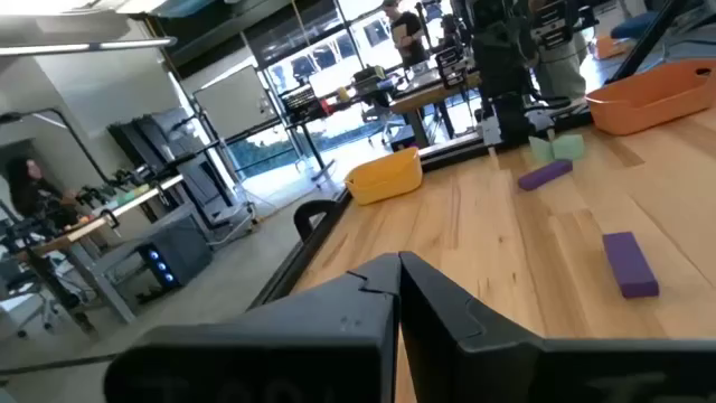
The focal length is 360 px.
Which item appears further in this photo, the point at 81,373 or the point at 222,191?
the point at 222,191

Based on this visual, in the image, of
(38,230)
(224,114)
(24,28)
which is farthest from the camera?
(224,114)

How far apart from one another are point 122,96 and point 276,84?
1.638m

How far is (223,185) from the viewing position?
4.276 meters

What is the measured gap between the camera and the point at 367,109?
4444 millimetres

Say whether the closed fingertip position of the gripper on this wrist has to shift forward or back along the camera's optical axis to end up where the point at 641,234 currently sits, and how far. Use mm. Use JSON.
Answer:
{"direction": "forward", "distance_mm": 239}

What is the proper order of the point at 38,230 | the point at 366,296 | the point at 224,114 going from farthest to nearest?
the point at 224,114 → the point at 38,230 → the point at 366,296

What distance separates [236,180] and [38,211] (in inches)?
79.31

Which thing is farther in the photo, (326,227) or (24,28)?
(24,28)

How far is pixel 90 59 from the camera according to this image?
3646 millimetres

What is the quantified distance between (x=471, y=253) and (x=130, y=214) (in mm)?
3655

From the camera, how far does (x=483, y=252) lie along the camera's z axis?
428 mm

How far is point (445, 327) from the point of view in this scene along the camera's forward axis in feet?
0.204

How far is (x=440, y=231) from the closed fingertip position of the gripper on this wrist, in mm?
420

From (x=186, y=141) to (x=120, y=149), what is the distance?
2.220 ft

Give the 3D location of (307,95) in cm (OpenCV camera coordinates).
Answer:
(-64.6, -129.3, 427.9)

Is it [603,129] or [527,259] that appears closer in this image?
[527,259]

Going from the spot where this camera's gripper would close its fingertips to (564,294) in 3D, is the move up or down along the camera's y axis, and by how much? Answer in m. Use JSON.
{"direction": "down", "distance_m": 0.061}

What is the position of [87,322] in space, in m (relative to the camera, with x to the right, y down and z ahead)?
(-2.432, 1.044, 3.182)

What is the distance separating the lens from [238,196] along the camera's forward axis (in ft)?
14.912

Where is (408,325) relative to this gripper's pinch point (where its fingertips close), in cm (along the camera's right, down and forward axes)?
(0.1, 1.0, -2.3)

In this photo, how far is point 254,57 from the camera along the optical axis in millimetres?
4260

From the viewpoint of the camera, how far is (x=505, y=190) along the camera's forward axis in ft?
1.801

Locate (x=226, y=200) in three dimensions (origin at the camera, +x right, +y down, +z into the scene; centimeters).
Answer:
(-160.2, -5.1, 428.8)

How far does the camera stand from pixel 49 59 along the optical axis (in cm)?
335.8

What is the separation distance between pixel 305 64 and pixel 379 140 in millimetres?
1274

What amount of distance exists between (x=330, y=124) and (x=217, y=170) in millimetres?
1509
